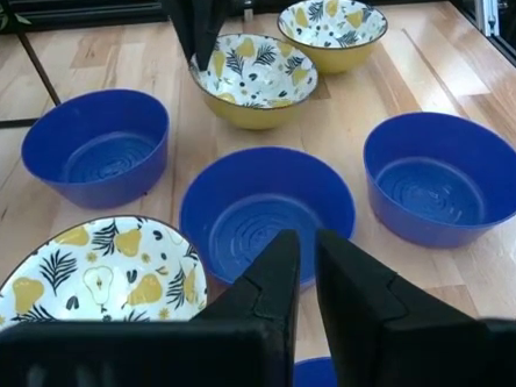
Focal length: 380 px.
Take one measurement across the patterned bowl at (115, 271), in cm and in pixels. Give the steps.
Real size: about 11.8 cm
Opposite edges: (0, 288), (200, 261)
Size in pixels = sqrt((200 - 0)^2 + (288 - 261)^2) = 202 px
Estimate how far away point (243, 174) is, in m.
0.313
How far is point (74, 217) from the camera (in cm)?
32.7
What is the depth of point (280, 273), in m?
0.076
